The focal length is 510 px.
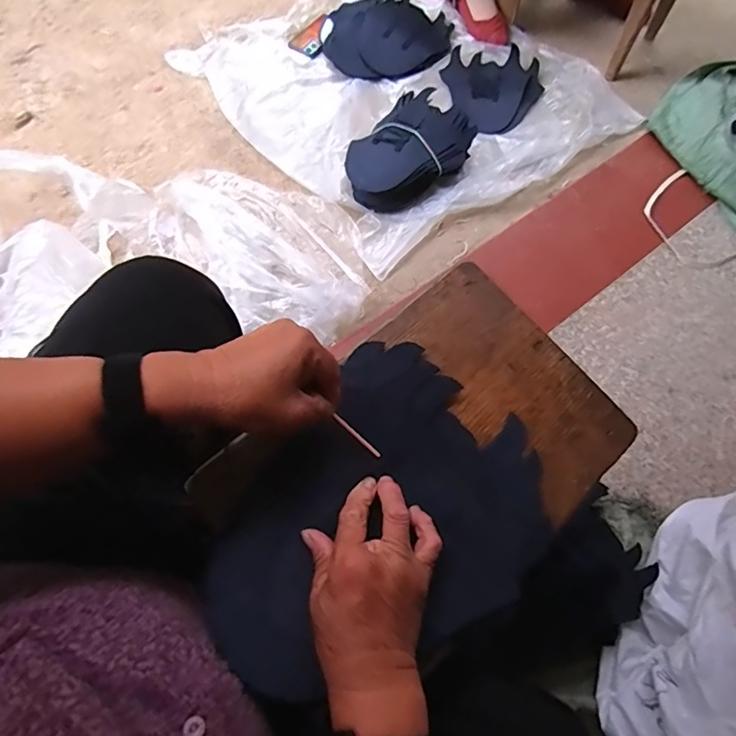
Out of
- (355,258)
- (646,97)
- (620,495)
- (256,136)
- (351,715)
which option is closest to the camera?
(351,715)

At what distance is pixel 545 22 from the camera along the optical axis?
53.82 inches

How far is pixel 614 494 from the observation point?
86.2 cm

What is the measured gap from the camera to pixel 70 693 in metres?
0.24

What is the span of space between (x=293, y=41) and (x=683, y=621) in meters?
1.40

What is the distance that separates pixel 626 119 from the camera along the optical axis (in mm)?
1171

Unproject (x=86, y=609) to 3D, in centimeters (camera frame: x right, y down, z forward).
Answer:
(-17.5, 15.0, 31.4)

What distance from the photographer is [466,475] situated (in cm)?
42.5

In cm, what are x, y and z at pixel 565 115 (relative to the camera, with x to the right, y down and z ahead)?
(45.5, -58.2, 116.2)

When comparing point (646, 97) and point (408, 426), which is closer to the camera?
point (408, 426)

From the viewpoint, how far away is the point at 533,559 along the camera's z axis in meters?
0.40

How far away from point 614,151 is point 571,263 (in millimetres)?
333

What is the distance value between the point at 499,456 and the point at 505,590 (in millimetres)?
107

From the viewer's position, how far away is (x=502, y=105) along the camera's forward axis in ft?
3.88

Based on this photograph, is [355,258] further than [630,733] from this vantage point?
Yes

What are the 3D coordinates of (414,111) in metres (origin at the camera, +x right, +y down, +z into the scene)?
(0.095, -0.520, 1.022)

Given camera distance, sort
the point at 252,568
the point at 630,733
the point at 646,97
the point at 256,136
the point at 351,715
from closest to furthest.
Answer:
the point at 351,715 → the point at 252,568 → the point at 630,733 → the point at 256,136 → the point at 646,97

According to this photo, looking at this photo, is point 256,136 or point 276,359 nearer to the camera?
point 276,359

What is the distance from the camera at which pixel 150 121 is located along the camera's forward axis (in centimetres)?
110.8

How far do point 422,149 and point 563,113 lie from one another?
42.5 centimetres

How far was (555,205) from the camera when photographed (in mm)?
1051

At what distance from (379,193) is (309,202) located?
15.0cm

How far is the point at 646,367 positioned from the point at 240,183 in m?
0.89
